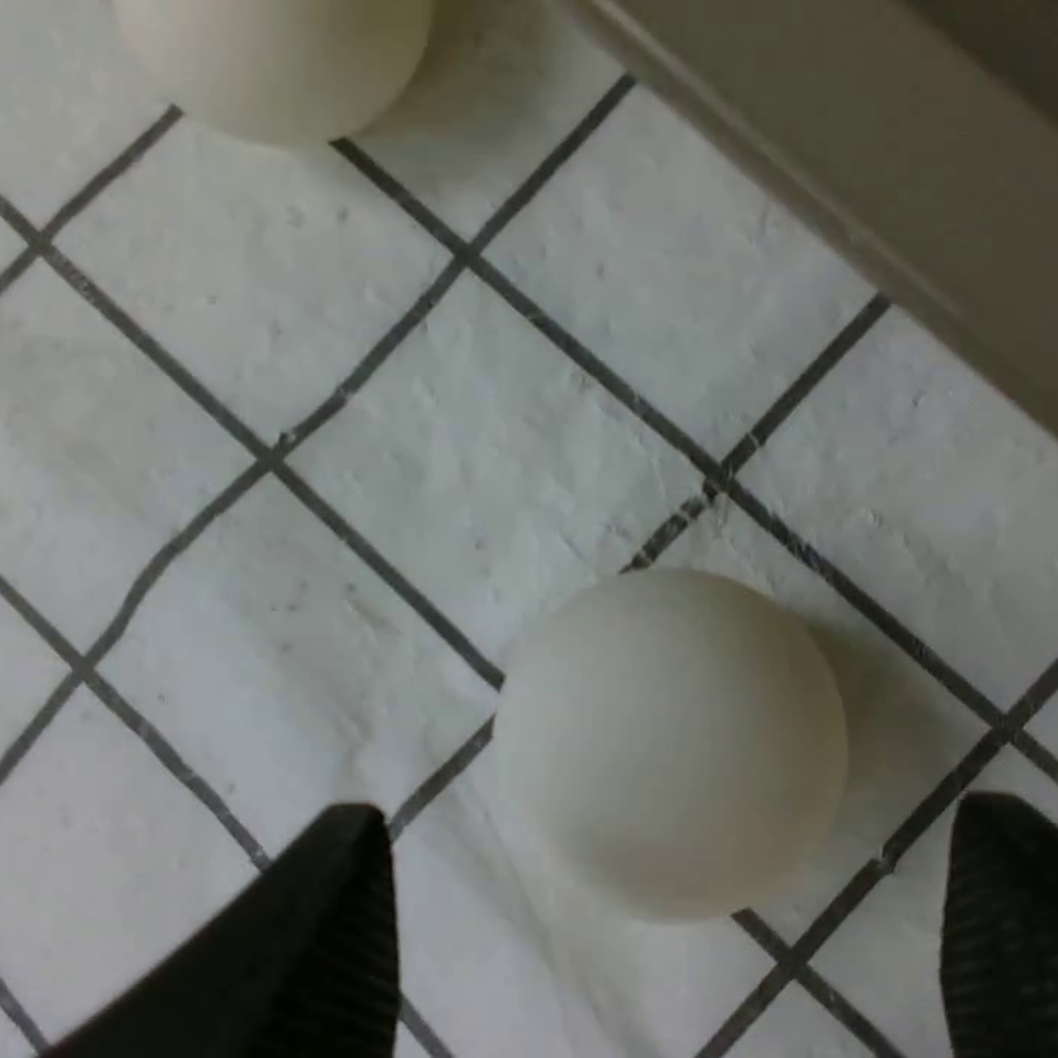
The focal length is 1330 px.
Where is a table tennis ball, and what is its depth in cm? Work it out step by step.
Location: (673, 725)
Endpoints: (670, 572), (670, 917)
Size in the image = 917 - 572 = 345 px
Physical size ~ 4.0 cm
Distance from the camera = focal length * physical size / size in the image = 1330 * 4.0 / 345 = 15.4 cm
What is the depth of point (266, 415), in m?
0.194
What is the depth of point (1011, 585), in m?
0.172
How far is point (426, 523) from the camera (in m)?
0.187
